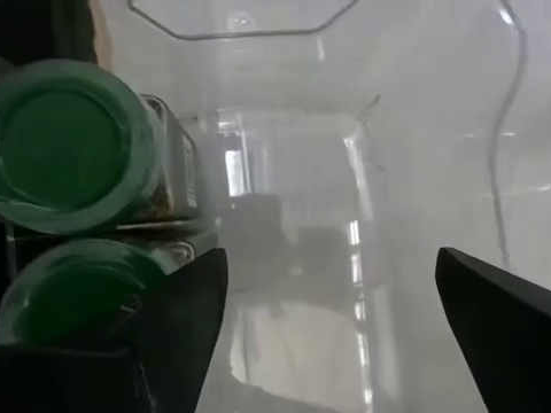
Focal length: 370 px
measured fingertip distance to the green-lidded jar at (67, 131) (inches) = 3.1
